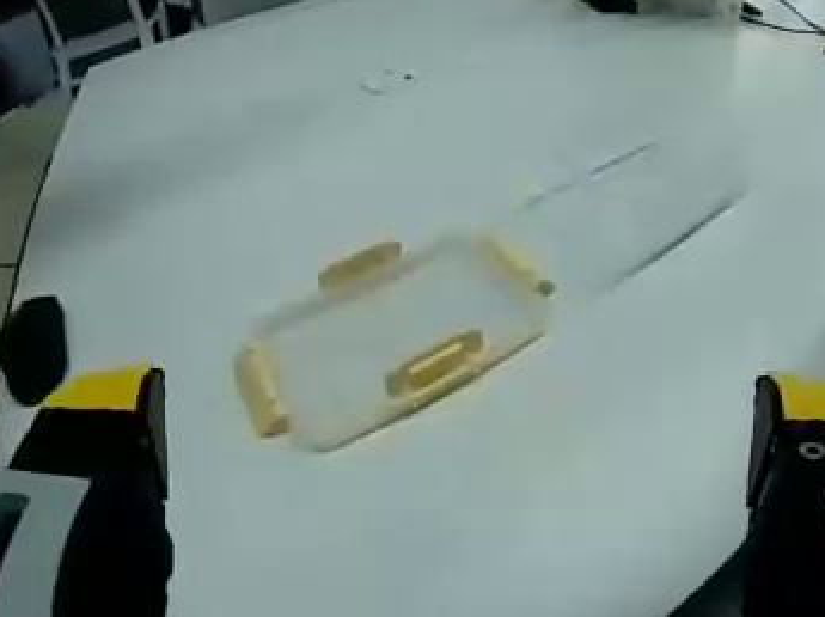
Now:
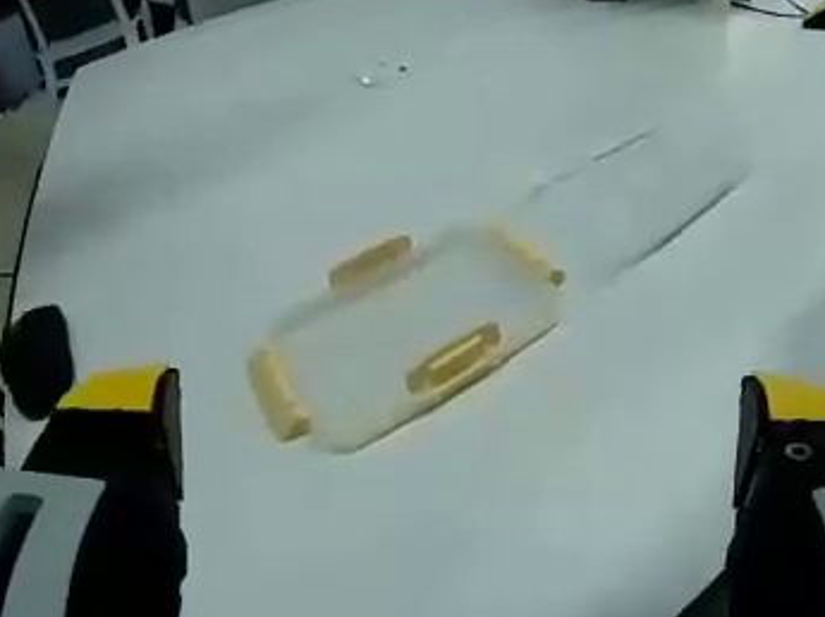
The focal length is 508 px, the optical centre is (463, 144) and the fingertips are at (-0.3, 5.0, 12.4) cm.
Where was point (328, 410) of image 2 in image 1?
[311, 409]
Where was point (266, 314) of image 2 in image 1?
[255, 313]
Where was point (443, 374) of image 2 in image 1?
[423, 378]
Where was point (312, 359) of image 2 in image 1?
[298, 359]
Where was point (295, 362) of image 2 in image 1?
[281, 361]
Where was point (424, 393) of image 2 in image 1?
[404, 396]
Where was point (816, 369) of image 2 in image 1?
out of view
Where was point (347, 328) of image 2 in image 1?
[334, 330]
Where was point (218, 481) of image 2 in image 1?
[203, 476]
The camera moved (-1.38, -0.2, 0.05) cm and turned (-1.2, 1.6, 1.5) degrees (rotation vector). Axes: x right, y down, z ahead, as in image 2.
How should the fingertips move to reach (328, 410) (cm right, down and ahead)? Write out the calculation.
Same point in image 1: (311, 409)
Lens distortion: too large to triangulate
Estimated depth ≈ 24.7 cm
Right of the camera ≈ -7.5 cm
Down from the camera ≈ 14.7 cm
From the fingertips = (right, down, depth) − fingertips = (-7.5, 14.7, 24.7) − (-0.3, 5.0, 12.4) = (-7.2, 9.7, 12.3) cm
Would the fingertips close on that exact spot? no
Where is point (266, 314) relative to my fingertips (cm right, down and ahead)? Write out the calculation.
Same point in image 1: (255, 313)
Lens distortion: too large to triangulate
Estimated depth ≈ 30.9 cm
Right of the camera ≈ -13.2 cm
Down from the camera ≈ 11.4 cm
From the fingertips = (right, down, depth) − fingertips = (-13.2, 11.4, 30.9) − (-0.3, 5.0, 12.4) = (-12.9, 6.4, 18.5) cm
Would the fingertips close on that exact spot? no
